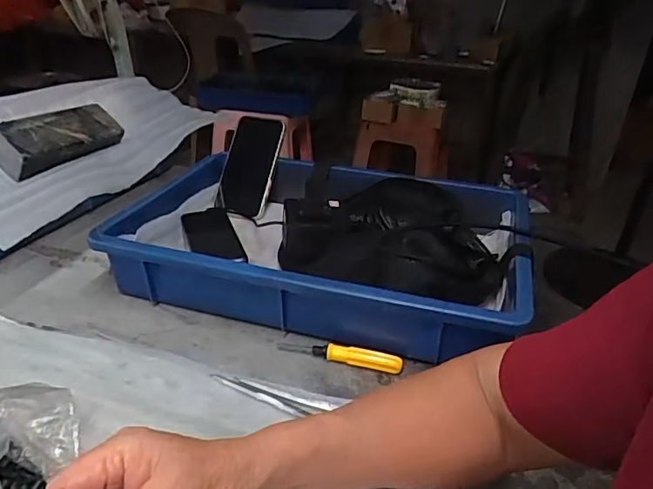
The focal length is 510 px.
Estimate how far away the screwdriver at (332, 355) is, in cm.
47.4
